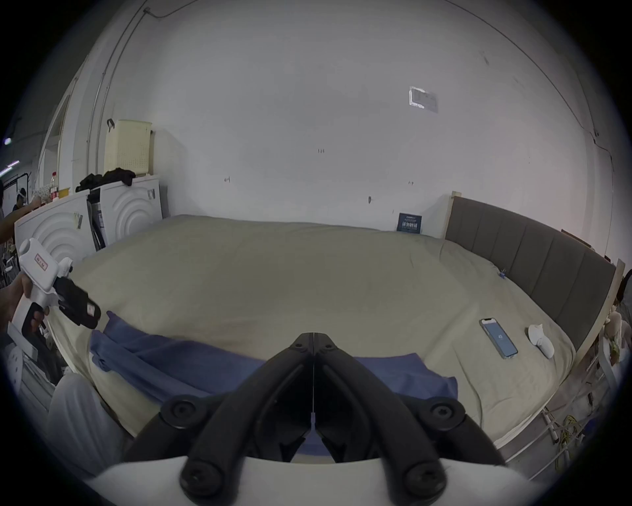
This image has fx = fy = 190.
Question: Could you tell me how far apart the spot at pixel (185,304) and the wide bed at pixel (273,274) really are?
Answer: The spot at pixel (185,304) and the wide bed at pixel (273,274) are 10.1 inches apart.

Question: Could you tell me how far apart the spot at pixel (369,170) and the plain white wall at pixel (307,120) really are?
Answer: The spot at pixel (369,170) and the plain white wall at pixel (307,120) are 19.8 inches apart.

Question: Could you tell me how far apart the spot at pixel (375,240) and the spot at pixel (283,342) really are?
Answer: The spot at pixel (375,240) and the spot at pixel (283,342) are 27.9 inches apart.

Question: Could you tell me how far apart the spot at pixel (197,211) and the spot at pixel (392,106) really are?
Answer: The spot at pixel (197,211) and the spot at pixel (392,106) are 62.0 inches apart.

